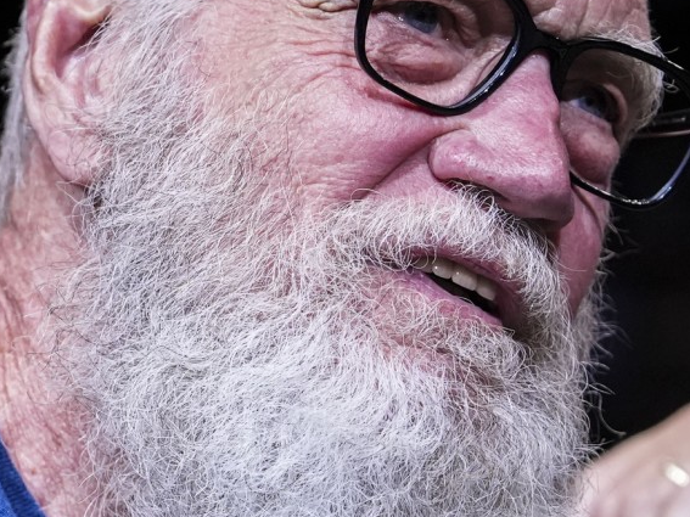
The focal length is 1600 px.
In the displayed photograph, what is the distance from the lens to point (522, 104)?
4.73 feet

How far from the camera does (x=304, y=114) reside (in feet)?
4.58

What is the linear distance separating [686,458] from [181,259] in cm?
66

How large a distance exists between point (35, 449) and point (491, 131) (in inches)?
19.1

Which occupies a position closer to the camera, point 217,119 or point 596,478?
point 217,119

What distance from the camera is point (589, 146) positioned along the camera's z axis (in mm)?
1598

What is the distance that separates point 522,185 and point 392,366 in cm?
20

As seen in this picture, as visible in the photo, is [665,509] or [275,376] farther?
[665,509]

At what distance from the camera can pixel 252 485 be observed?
4.45 ft

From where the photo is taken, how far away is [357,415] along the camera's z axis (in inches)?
53.0

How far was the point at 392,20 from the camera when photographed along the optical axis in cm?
144

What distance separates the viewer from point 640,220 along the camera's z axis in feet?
27.6

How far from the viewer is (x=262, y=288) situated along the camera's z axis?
4.60 feet

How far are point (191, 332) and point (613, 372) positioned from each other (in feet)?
21.6

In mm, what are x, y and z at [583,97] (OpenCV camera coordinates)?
(243, -163, 1610)

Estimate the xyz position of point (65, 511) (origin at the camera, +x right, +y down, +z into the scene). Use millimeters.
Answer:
(-238, 215, 1385)

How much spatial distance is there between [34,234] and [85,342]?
144 mm

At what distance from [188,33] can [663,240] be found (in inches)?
308

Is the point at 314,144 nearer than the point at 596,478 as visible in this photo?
Yes

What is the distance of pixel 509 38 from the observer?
4.83ft

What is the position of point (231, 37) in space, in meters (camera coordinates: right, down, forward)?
(-0.10, -0.20, 1.45)
